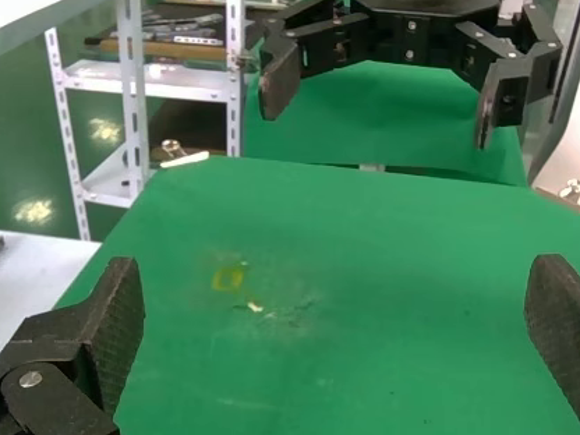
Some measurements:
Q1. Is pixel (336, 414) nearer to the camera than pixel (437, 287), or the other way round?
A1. Pixel (336, 414).

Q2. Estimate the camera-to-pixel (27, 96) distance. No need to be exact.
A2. 310 cm.

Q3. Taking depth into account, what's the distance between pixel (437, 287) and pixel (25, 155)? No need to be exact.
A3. 239 cm.

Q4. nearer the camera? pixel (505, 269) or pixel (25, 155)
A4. Pixel (505, 269).

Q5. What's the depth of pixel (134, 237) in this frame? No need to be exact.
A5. 69 cm.

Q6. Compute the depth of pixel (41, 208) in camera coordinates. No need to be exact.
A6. 230 cm.

